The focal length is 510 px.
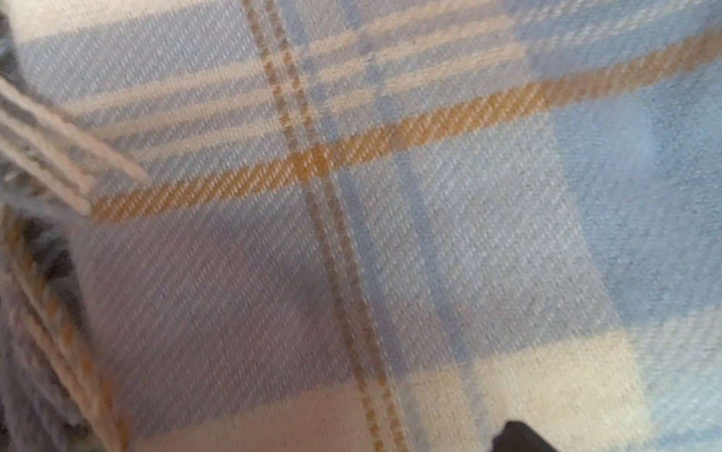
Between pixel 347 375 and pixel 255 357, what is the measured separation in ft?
0.079

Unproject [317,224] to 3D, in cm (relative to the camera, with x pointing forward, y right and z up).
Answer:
(13.7, -1.3, 0.1)

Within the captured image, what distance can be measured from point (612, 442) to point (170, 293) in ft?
0.368

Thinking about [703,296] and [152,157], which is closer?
[152,157]

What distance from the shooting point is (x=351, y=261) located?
13.9 centimetres

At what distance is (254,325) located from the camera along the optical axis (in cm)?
13.4

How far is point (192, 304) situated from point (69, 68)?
0.067 metres

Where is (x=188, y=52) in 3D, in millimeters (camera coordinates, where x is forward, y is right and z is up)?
(125, -46, 43)

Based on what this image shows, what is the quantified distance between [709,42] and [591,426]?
9.3 centimetres

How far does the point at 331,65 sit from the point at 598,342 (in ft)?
0.298

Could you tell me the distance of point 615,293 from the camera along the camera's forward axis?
0.144 metres

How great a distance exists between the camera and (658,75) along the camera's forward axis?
14.6cm

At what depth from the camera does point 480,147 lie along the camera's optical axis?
0.140m

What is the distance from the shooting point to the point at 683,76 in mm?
147

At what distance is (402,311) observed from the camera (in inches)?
5.54

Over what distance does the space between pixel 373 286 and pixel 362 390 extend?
0.081 ft

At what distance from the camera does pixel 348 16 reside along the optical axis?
134mm

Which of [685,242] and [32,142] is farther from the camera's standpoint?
[685,242]

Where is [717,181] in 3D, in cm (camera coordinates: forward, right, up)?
(14.8, 8.4, 1.2)

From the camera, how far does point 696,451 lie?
14.8 cm
